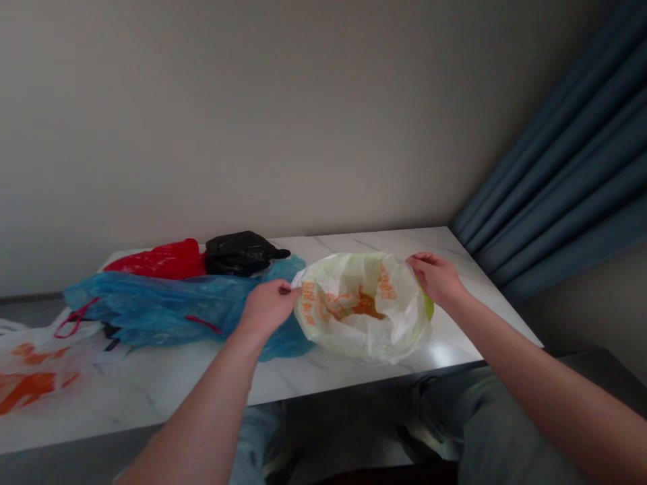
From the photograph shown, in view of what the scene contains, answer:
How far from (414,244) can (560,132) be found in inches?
21.31

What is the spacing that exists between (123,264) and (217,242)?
8.42 inches

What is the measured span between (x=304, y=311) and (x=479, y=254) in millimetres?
661

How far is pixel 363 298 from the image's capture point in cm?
55.4

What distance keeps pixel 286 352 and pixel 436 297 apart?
36.1 centimetres

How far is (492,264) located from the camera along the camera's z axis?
0.621m

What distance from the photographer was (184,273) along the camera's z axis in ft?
2.068

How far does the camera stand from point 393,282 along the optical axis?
385 mm

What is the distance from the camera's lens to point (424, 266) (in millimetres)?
339

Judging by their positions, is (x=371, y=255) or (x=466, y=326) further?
(x=371, y=255)

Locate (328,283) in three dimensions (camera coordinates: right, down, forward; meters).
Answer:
(0.012, 0.113, 0.444)

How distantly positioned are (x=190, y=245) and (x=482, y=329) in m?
0.774

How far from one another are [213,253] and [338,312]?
1.315 feet

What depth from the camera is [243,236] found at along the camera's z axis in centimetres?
68.6

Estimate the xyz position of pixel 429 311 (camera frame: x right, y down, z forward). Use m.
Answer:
(0.194, 0.167, 0.354)

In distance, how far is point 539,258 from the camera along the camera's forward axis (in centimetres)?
46.7

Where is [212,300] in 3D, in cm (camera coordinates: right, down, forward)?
(-24.5, 17.4, 53.5)

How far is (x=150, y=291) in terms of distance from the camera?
0.508 m

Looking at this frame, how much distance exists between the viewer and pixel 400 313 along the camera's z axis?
331 mm
